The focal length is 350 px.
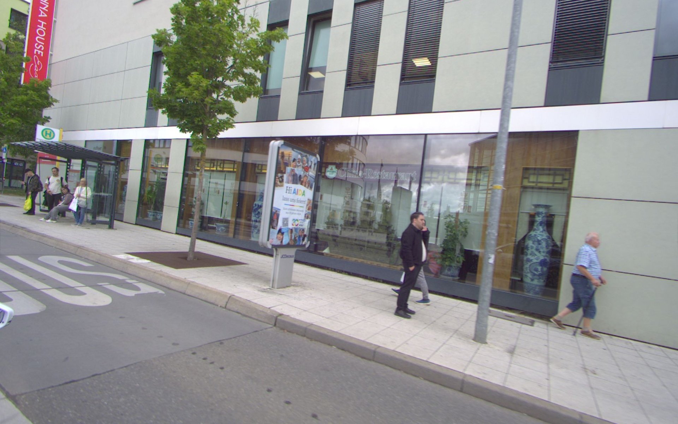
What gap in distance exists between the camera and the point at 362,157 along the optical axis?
9.24 meters

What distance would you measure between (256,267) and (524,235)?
6.05 metres

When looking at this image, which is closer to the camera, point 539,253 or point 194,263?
point 539,253

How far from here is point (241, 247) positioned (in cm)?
1099

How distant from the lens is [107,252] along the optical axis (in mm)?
7793

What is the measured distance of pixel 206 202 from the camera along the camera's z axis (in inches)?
506

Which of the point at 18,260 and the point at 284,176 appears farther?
the point at 18,260

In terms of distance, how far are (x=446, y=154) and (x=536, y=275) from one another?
314cm

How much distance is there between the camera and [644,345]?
19.1 feet

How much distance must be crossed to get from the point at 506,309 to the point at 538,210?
2.04m

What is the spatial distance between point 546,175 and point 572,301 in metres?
2.51

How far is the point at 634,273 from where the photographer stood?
20.0 feet

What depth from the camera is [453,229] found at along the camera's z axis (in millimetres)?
7831

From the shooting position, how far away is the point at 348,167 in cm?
943

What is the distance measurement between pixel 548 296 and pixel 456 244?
80.0 inches

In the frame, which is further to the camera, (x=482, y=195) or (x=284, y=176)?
(x=482, y=195)

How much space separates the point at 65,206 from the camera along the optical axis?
39.3 feet

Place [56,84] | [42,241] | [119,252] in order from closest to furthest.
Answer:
[119,252] → [42,241] → [56,84]

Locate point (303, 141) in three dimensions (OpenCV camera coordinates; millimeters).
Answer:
(-1086, -2269, 10226)

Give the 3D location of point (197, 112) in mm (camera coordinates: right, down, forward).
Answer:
(-3298, -2425, 8047)

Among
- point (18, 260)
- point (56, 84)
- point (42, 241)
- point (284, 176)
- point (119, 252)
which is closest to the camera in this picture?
point (284, 176)

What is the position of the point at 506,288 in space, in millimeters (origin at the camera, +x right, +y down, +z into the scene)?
(3461, 1335, 7252)

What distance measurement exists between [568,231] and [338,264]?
5.13m
